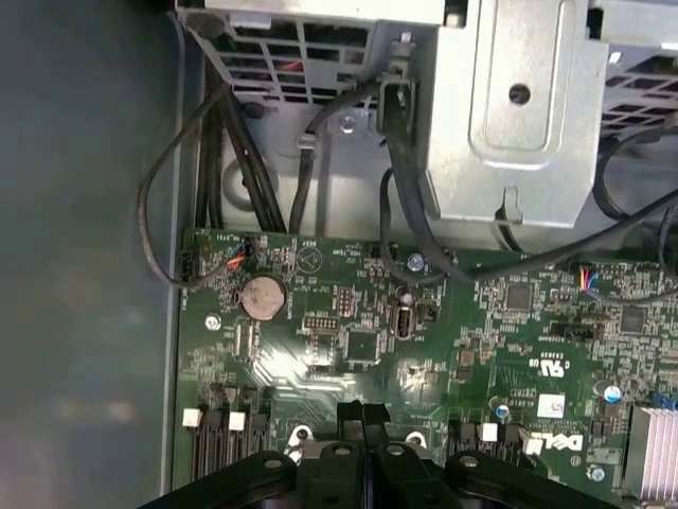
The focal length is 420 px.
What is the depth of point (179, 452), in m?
0.21
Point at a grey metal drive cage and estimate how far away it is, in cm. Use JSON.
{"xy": [509, 107], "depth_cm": 11.7}
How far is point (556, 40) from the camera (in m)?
0.12
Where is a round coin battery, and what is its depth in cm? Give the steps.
Pixel: (264, 297)
Edges: (247, 313), (279, 281)
Span in the image = √((279 - 247)² + (313 - 281)²) = 45 px
Actual span ≈ 2.2 cm
Distance = focal length · actual span / span in the image = 420 · 2.2 / 45 = 20.5 cm
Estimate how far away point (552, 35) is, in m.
0.12
